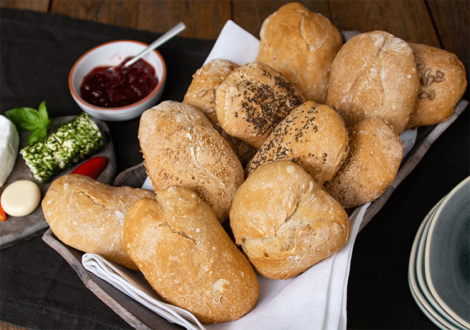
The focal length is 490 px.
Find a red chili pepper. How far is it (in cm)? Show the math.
Position in the image: (92, 167)
Edge pixels: (73, 174), (107, 161)
Apparent size = sqrt((107 - 73)**2 + (174 - 161)**2) = 36 px
Actual size ~ 3.9 cm
Depth = focal length * actual size / apparent size = 490 * 3.9 / 36 = 53.1 cm
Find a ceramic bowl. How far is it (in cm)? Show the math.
Position in the image: (116, 59)
Edge pixels: (68, 83), (166, 71)
Apparent size = sqrt((166 - 68)**2 + (83 - 71)**2) = 99 px
Actual size ~ 11.5 cm
Depth = focal length * actual size / apparent size = 490 * 11.5 / 99 = 56.9 cm
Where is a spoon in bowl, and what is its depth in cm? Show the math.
Position in the image: (155, 44)
Edge pixels: (110, 69), (183, 24)
Apparent size = sqrt((183 - 110)**2 + (69 - 24)**2) = 86 px
Actual size ~ 10.5 cm
Depth = focal length * actual size / apparent size = 490 * 10.5 / 86 = 59.8 cm
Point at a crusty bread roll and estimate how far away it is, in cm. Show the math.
Position in the image: (190, 256)
Edge pixels: (138, 201), (244, 313)
Apparent size = sqrt((244 - 138)**2 + (313 - 201)**2) = 154 px
Actual size ~ 12.4 cm
Depth = focal length * actual size / apparent size = 490 * 12.4 / 154 = 39.5 cm
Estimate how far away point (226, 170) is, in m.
0.435
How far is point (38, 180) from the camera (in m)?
0.523
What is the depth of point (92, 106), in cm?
53.2
